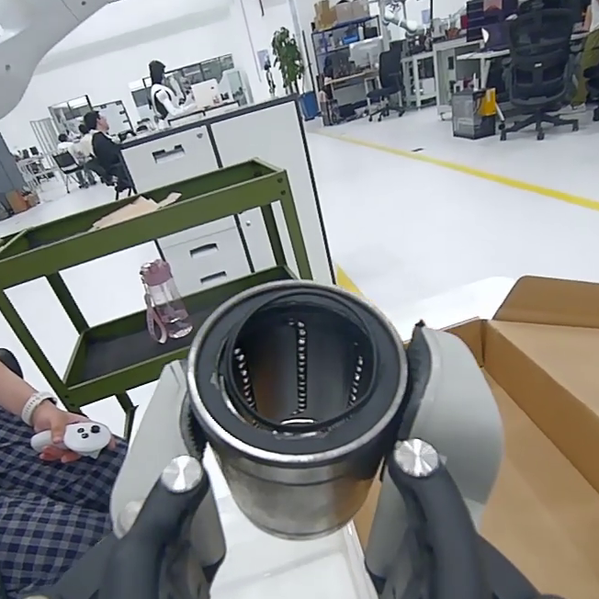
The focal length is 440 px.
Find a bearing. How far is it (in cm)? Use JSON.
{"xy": [292, 447], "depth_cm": 9.8}
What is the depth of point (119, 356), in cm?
119.3
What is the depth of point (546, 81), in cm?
355.0
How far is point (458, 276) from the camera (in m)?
2.014
